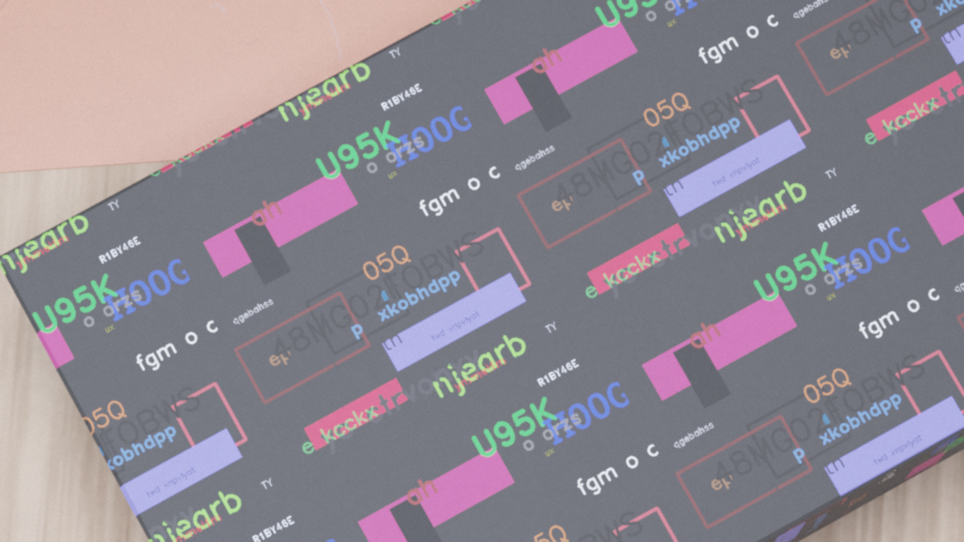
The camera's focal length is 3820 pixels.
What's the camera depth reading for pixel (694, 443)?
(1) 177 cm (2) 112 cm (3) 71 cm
(3)
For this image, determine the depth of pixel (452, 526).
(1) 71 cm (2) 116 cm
(1)
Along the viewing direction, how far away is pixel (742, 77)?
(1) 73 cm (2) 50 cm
(1)
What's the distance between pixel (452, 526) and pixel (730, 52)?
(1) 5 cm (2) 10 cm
(2)
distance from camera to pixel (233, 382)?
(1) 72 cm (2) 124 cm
(1)
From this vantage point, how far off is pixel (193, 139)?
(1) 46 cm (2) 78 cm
(2)
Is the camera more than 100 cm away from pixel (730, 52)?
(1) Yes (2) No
(2)
